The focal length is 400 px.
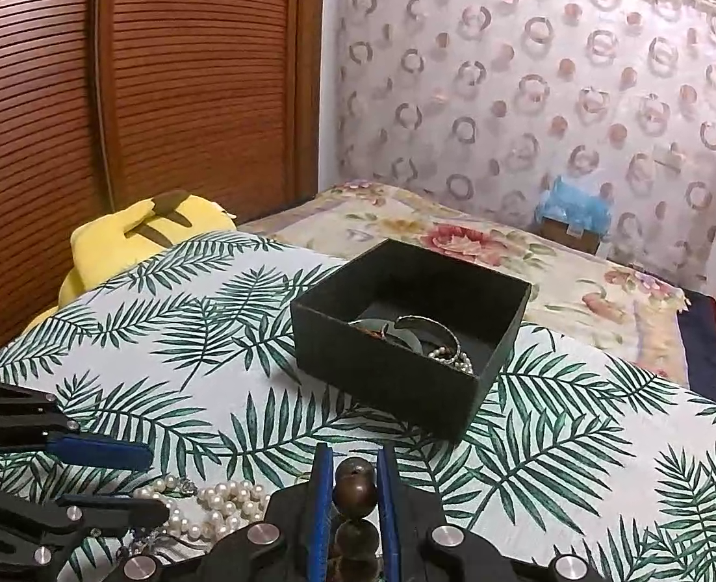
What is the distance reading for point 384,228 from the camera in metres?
1.262

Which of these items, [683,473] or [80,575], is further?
[683,473]

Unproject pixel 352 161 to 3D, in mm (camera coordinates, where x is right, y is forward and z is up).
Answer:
(-32, 2355, 794)

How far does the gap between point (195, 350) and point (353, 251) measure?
2.733 ft

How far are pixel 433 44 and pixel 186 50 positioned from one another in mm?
1430

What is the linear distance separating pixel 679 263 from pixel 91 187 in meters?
2.381

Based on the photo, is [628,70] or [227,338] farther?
[628,70]

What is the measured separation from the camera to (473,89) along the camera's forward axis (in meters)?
1.836

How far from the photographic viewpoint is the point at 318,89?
2.117 metres

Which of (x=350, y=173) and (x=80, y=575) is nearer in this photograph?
(x=80, y=575)

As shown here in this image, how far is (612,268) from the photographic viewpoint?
115.1 centimetres

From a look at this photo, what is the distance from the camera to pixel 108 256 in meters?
0.585

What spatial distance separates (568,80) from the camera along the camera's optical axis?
157.6 cm

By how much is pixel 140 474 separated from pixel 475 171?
2.120 metres

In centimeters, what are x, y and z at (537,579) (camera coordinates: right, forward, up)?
(3.7, 5.9, -5.6)

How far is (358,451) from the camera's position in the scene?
21.9 centimetres

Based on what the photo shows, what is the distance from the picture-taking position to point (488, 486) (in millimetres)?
197
